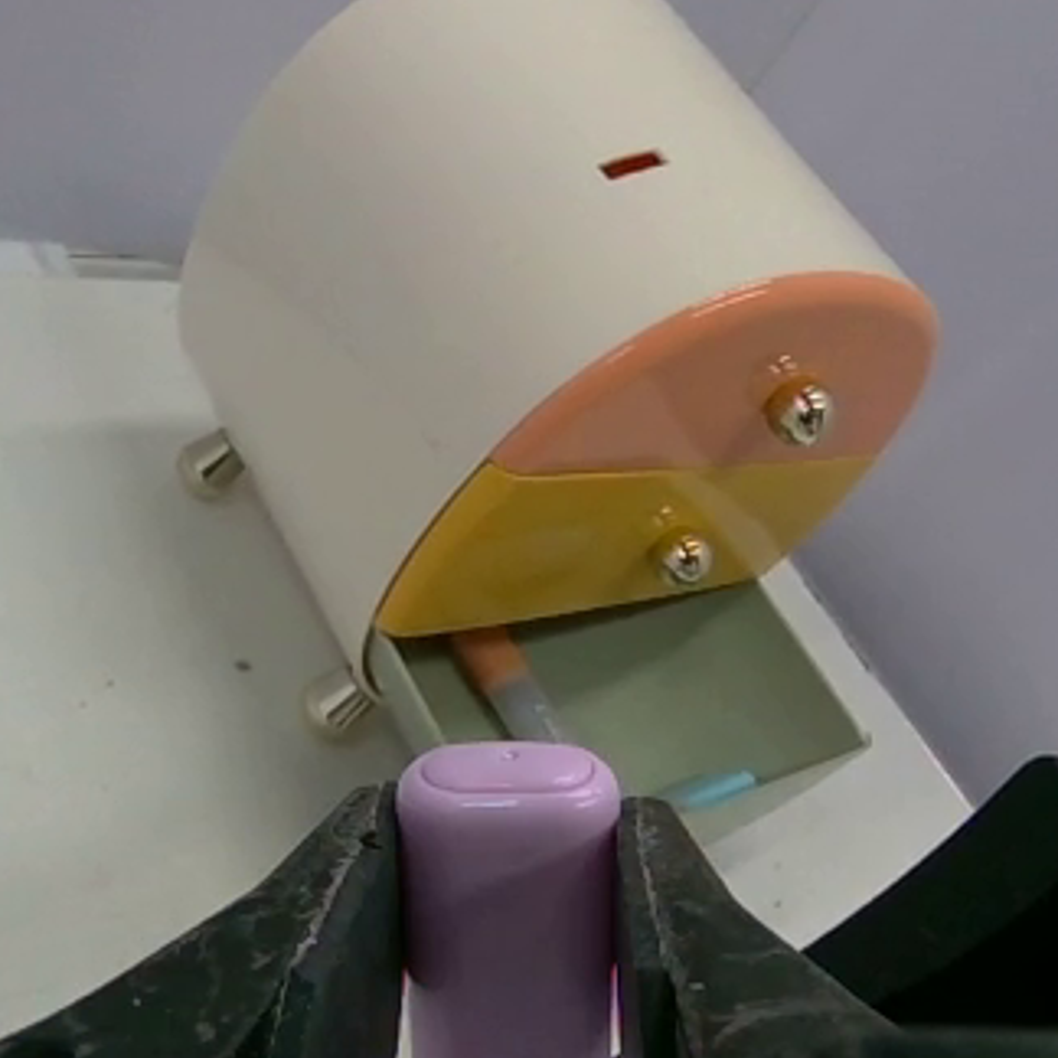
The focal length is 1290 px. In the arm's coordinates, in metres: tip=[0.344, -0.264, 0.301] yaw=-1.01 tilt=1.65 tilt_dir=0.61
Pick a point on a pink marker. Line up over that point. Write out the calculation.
Pink marker: at (507, 824)
Spot straight below the gripper: (513, 826)
Gap right in the picture ≈ -0.008 m
Gap up in the picture ≈ -0.011 m
Picture right, in the arm's axes = (cos(yaw), sin(yaw)) = (cos(-1.01), sin(-1.01)) = (0.532, -0.847)
Picture up, in the arm's axes = (-sin(yaw), cos(yaw)) = (0.847, 0.532)
Move = gap right × picture right + gap up × picture up = -0.008 × (0.532, -0.847) + (-0.011) × (0.847, 0.532) = (-0.014, 0.001) m
Goal = tip + move = (0.344, -0.264) + (-0.014, 0.001) = (0.330, -0.263) m
Distance to move = √((-0.014)² + 0.001²) = 0.014 m
Lined up already (within 0.02 m)? 0.014 < 0.02, so yes
